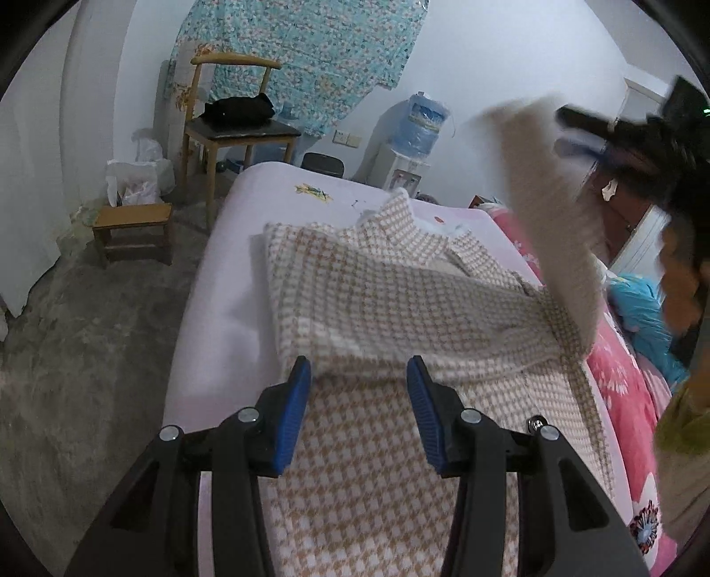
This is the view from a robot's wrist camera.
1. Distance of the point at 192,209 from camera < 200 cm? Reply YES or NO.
YES
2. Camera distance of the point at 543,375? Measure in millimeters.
290 mm
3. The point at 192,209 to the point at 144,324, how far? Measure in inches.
25.2 in
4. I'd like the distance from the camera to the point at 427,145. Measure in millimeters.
1409 mm
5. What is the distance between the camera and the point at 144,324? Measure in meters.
0.627 m
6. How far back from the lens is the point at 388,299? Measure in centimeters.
25.5 cm
